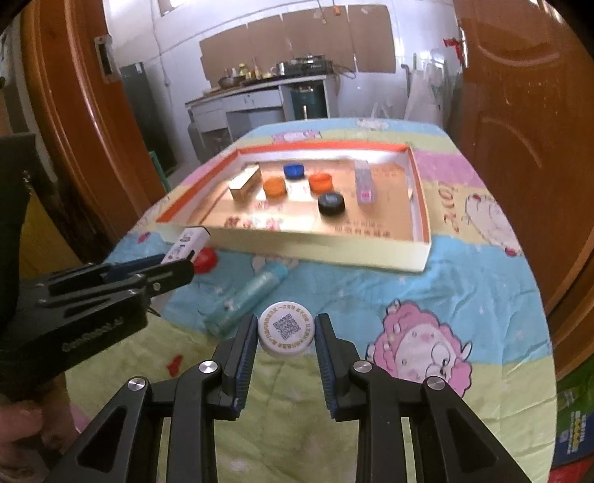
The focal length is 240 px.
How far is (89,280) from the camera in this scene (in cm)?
12.5

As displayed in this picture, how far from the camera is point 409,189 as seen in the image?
0.277 metres

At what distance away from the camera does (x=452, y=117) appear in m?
1.187

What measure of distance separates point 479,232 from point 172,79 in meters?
3.055

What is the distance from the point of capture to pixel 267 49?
1685 millimetres

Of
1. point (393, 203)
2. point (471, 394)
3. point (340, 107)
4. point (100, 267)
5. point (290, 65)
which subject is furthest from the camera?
point (340, 107)

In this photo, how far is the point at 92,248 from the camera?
0.903ft

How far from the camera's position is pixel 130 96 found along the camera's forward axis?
1806 millimetres

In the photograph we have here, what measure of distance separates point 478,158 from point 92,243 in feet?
3.708

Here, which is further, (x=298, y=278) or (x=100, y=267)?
(x=298, y=278)

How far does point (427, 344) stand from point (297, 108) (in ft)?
6.151

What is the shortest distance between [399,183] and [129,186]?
0.415 m

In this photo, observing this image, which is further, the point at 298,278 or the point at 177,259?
the point at 298,278

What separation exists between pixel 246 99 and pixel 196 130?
71.0cm

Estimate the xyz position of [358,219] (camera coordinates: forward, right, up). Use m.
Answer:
(0.251, 0.065, 0.024)

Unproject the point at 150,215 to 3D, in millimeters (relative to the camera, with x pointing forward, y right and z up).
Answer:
(349, -242, 47)

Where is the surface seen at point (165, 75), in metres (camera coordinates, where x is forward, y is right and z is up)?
(2.003, -1.473, 1.949)

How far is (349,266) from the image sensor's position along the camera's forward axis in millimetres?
204

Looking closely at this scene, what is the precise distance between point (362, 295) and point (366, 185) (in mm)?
135

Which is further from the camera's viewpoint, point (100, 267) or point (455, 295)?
point (455, 295)

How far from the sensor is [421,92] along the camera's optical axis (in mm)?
1084

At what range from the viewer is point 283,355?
0.109 meters

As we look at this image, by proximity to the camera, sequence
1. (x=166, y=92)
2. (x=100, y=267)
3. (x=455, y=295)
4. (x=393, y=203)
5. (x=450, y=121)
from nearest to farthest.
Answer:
1. (x=100, y=267)
2. (x=455, y=295)
3. (x=393, y=203)
4. (x=450, y=121)
5. (x=166, y=92)
